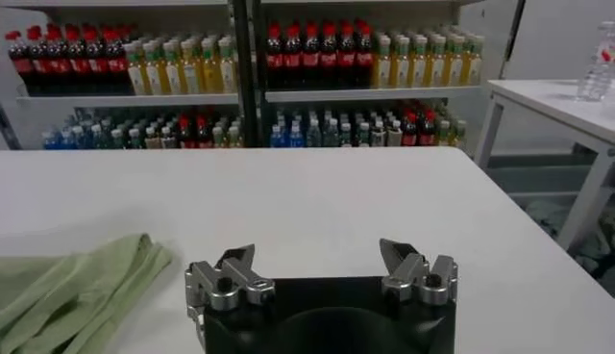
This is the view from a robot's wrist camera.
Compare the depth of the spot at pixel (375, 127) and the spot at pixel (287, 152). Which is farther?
That's the spot at pixel (375, 127).

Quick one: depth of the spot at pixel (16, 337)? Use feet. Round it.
I'd estimate 1 foot.

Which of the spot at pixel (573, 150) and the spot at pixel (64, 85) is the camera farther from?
The spot at pixel (573, 150) sits farther back.

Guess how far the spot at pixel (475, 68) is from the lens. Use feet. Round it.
About 4 feet from the camera.

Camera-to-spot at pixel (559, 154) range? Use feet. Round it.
The spot at pixel (559, 154) sits about 7 feet away.

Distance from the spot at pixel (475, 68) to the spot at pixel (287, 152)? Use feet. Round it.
Roughly 3 feet in a straight line.

